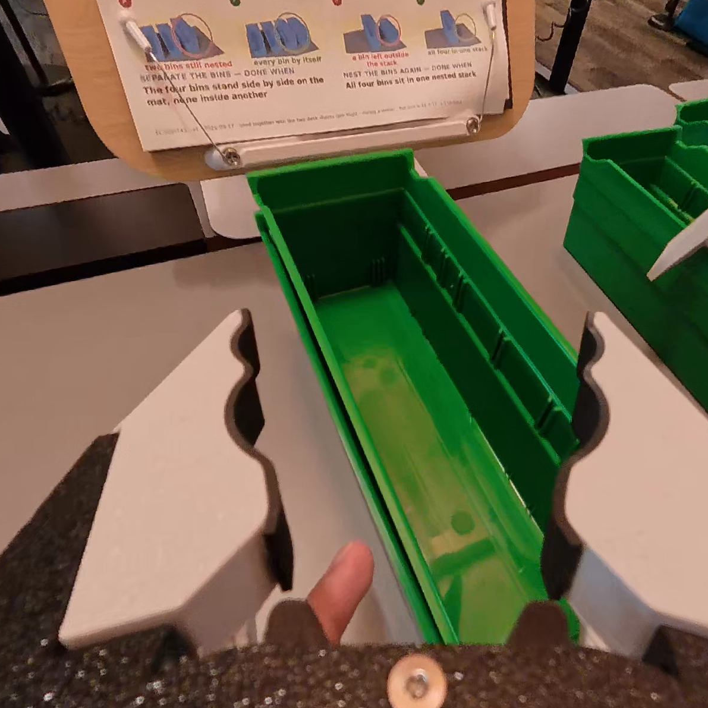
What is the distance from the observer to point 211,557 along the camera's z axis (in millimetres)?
70

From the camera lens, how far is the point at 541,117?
2.010 ft

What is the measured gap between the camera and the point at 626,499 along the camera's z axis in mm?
70

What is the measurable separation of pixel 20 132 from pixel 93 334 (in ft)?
1.543

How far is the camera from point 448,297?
0.296m

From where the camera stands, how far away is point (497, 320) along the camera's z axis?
0.249 meters

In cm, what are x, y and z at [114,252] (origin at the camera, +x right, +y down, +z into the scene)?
(-19.8, -8.6, 44.2)

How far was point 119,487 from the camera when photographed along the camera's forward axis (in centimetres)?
8.3

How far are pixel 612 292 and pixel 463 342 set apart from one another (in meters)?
0.192

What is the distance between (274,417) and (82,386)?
0.435 ft

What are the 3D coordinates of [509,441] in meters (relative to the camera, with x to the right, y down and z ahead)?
(0.090, 0.050, 0.265)

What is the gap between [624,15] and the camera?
3.059m

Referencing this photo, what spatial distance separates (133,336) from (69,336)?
0.044m

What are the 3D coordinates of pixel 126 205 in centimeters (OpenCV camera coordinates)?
(-20.6, -13.8, 48.4)

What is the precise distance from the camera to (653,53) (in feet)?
8.691

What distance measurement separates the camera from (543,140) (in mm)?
572
